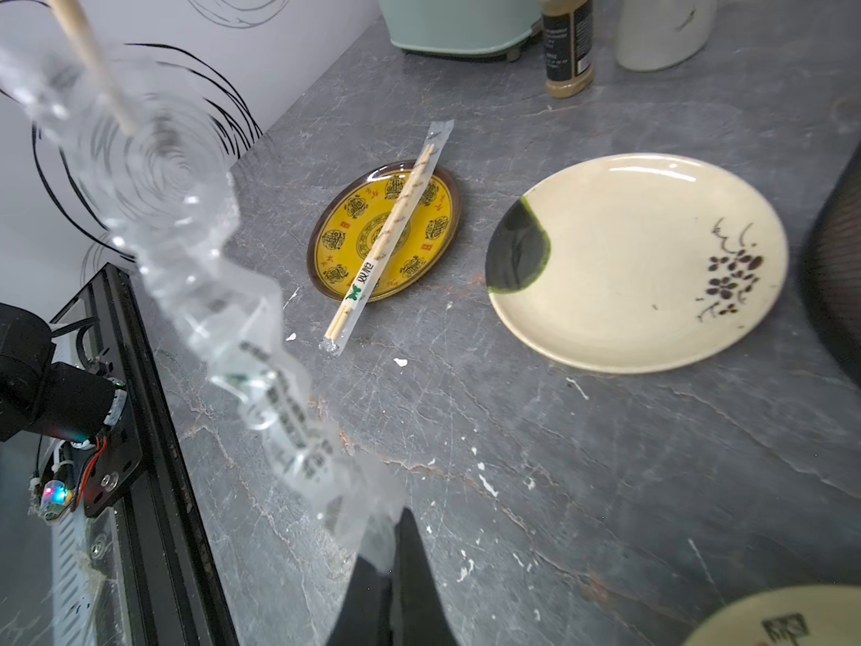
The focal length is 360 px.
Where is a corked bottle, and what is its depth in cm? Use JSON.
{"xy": [577, 23], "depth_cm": 27.6}
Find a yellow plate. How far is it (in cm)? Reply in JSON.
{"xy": [354, 216], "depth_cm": 36.7}
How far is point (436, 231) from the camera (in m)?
0.308
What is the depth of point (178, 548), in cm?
27.5
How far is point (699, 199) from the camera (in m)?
0.221
